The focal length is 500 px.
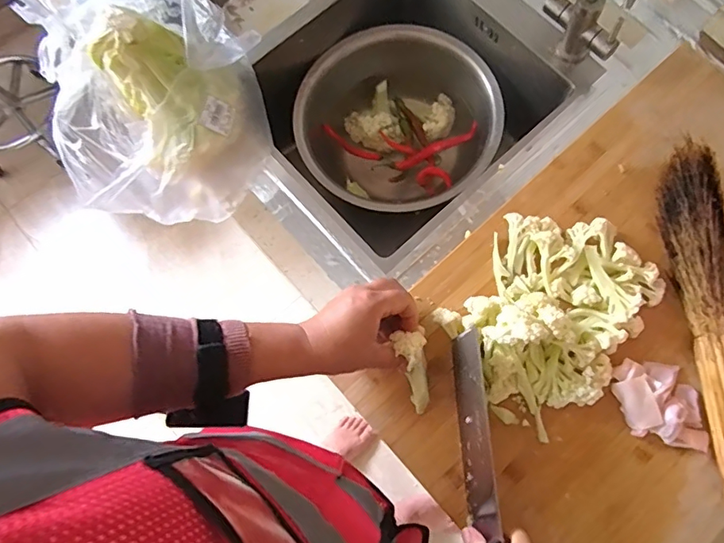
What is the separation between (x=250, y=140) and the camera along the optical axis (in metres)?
0.623

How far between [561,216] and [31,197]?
5.283 ft

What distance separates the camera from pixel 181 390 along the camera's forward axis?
0.424m

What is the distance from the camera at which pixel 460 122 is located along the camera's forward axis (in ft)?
2.693

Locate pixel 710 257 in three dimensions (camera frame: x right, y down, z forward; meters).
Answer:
(0.354, -0.014, 0.474)

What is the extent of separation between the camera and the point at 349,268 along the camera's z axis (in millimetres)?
590

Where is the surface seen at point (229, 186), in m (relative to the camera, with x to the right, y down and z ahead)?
(-0.155, -0.101, 0.619)

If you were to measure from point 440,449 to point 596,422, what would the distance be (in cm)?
16.2

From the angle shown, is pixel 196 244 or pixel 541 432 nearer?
pixel 541 432

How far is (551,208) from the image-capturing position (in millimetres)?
556

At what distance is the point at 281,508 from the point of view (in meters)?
0.326

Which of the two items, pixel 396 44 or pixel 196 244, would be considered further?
pixel 196 244

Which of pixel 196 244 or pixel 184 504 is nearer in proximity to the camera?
pixel 184 504

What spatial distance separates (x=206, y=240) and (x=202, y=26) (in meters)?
1.043

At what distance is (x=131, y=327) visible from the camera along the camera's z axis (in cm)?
40.1

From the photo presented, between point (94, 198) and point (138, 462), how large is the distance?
0.385 metres

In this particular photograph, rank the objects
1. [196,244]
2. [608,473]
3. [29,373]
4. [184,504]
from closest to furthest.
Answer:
1. [184,504]
2. [29,373]
3. [608,473]
4. [196,244]

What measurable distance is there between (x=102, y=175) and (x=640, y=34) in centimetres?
67.8

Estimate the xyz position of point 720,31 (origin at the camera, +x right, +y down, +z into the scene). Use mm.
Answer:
(428, -287, 557)

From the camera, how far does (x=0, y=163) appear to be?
5.049ft

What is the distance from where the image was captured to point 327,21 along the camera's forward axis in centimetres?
70.8

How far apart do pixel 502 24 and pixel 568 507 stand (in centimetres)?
58.7

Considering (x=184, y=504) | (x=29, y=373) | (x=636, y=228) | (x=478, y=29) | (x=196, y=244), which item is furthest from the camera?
(x=196, y=244)
